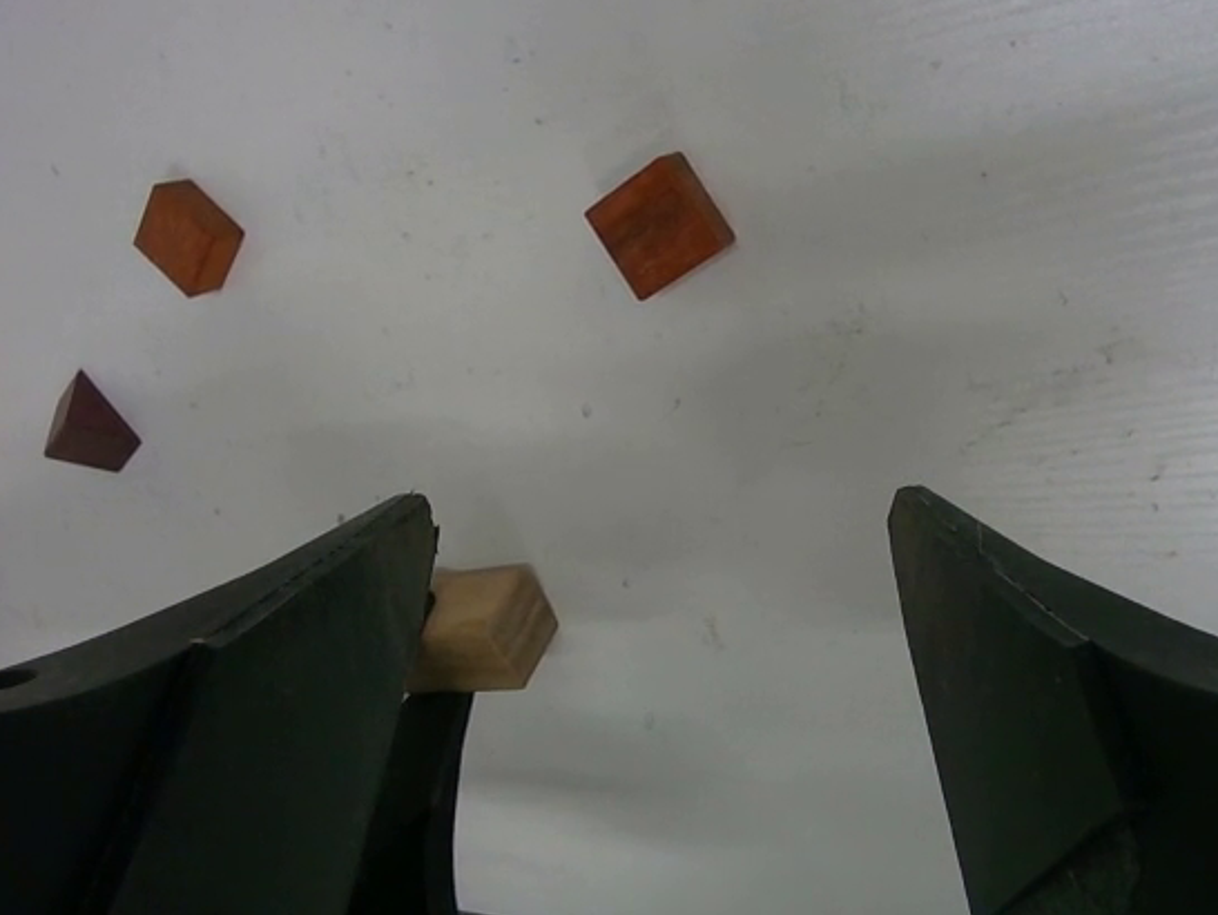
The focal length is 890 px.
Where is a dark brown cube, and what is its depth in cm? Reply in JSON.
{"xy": [659, 226], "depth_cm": 23.7}
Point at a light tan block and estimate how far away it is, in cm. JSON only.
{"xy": [491, 623], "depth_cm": 29.4}
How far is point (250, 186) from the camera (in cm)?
30.2
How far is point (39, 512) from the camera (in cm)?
42.5
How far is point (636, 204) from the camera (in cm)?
23.7
